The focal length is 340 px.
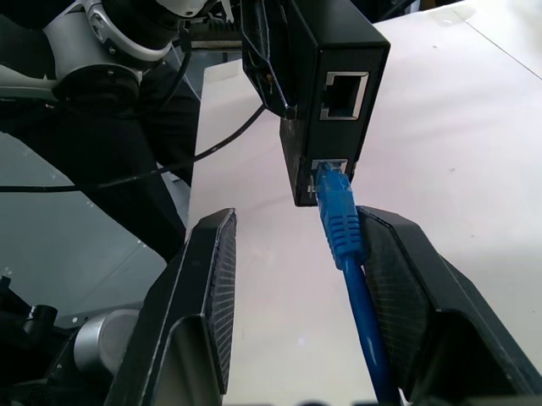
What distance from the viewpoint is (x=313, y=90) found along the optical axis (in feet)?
0.29

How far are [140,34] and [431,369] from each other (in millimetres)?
245

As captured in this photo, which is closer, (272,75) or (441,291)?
(441,291)

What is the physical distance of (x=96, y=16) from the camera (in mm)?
214

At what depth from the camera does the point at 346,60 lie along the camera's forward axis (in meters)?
0.08

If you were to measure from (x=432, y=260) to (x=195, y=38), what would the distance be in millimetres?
141

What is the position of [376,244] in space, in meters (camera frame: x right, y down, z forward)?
(0.027, 0.010, 0.082)

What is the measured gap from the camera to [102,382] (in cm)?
35.2

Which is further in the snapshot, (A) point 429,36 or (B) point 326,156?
(A) point 429,36

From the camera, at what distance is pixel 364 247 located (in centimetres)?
9.0

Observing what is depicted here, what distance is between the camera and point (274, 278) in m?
0.26

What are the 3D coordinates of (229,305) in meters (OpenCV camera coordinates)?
(-0.009, 0.024, 0.077)

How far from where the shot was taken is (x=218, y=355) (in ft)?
0.21

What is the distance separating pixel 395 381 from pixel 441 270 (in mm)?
26

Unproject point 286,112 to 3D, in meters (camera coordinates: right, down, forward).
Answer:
(0.006, -0.028, 0.102)

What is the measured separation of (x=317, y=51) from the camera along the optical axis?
0.266 ft

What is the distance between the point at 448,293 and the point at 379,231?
0.02 metres

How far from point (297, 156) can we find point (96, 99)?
0.677 feet

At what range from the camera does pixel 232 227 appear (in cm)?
10.8

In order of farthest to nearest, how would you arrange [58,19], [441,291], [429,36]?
[429,36], [58,19], [441,291]

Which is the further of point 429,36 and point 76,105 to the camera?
point 429,36

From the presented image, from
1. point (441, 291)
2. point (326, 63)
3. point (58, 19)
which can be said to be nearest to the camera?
point (441, 291)

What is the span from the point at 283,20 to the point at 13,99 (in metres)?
0.24
